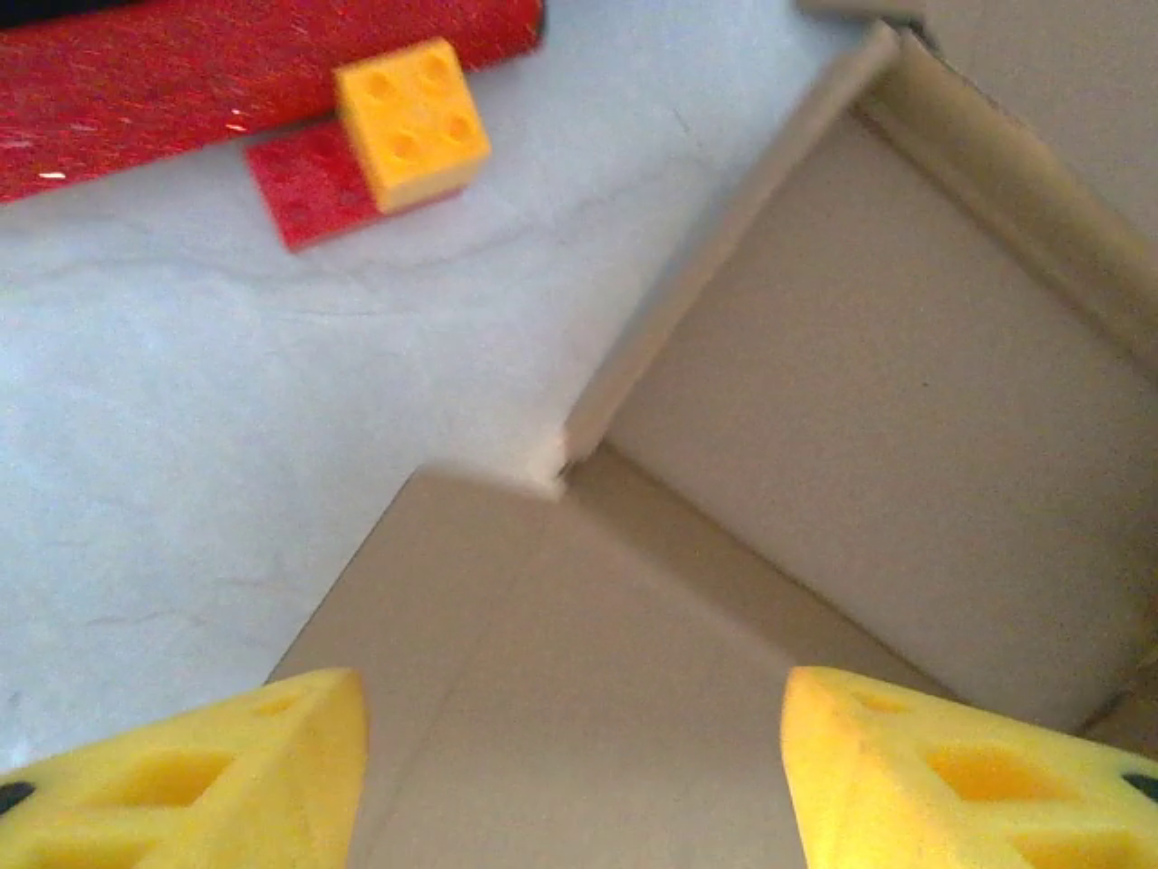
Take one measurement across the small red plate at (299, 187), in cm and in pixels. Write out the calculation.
True size ≈ 3.3 cm
Edges: (289, 132), (333, 235)
Size in pixels = √((333 − 289)² + (235 − 132)²) = 112 px
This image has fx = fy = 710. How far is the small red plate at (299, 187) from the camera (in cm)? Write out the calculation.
Distance from the camera = focal length × true size ÷ size in pixels = 710 × 3.3 ÷ 112 = 20.9 cm
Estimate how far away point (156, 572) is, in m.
0.240
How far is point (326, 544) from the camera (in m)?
0.255
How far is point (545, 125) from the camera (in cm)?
26.2
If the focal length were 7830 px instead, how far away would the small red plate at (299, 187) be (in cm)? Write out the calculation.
Distance from the camera = focal length × true size ÷ size in pixels = 7830 × 3.3 ÷ 112 = 230.7 cm
